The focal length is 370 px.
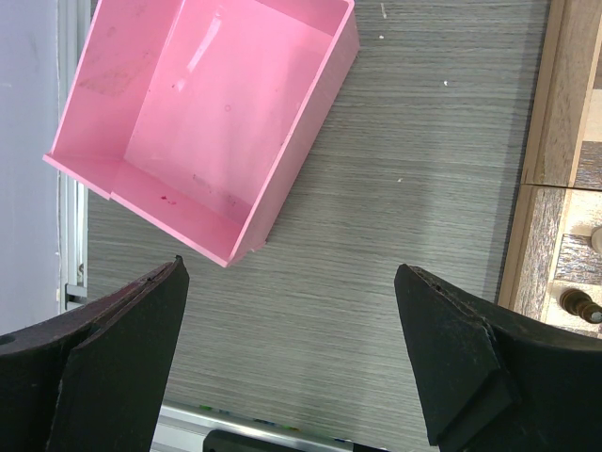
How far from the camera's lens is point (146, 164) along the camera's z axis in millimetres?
310

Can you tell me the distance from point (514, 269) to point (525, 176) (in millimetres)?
61

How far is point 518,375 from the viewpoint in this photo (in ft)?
0.228

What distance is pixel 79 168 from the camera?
25.0 centimetres

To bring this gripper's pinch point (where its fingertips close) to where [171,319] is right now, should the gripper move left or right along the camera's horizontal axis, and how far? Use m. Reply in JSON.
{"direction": "left", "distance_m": 0.043}

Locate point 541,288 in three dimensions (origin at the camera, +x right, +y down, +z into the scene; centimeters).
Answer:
(15.2, 3.8, 23.2)

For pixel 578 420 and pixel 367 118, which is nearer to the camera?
pixel 578 420

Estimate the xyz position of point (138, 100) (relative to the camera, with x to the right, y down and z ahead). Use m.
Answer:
(-0.132, -0.103, 0.297)

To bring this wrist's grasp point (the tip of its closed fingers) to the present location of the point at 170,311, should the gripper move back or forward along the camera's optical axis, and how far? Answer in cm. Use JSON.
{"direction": "back", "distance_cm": 2.0}

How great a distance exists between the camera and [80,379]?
0.244 ft

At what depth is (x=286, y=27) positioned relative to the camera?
0.269 m

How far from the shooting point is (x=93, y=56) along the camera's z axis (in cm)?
23.7

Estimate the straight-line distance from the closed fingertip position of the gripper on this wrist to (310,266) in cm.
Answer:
14.3

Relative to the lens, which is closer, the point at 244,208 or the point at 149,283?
the point at 149,283

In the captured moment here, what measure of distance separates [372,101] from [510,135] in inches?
3.80

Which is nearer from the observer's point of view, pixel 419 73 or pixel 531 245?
pixel 531 245

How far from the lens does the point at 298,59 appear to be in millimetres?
270

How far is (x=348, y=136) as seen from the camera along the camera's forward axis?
272 mm

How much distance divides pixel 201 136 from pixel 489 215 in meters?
0.224

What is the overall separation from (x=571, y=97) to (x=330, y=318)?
216mm

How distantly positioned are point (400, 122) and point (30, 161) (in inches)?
13.69

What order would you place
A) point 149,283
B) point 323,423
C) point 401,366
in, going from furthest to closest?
point 323,423
point 401,366
point 149,283

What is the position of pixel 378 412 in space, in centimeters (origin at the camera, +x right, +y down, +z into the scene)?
(6.1, 14.8, 29.3)

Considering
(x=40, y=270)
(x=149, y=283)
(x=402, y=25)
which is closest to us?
(x=149, y=283)

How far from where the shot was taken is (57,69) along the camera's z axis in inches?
14.25

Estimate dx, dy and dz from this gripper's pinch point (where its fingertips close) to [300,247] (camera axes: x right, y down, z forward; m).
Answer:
(0.002, -0.003, 0.142)

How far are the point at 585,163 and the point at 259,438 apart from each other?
1.052 ft
